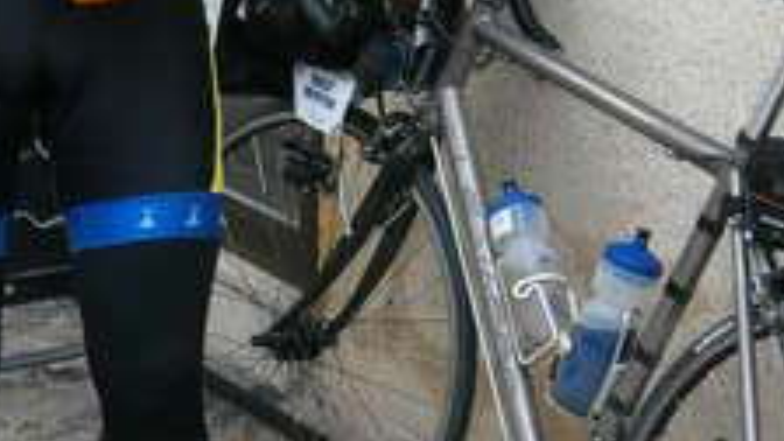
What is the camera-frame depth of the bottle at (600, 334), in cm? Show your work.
Edge pixels: (647, 230), (564, 411)
Real size parallel to the image plane ~ 24.1 cm
Apparent size = sqrt((647 - 564)**2 + (411 - 230)**2) = 199 px
Focal length ~ 2180 px
Depth = focal length * real size / apparent size = 2180 * 24.1 / 199 = 264.0 cm
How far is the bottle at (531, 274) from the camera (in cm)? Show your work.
Edge pixels: (508, 181), (555, 359)
Real size parallel to the image plane ~ 23.4 cm
Apparent size = sqrt((555 - 508)**2 + (359 - 181)**2) = 184 px
Depth = focal length * real size / apparent size = 2180 * 23.4 / 184 = 277.2 cm
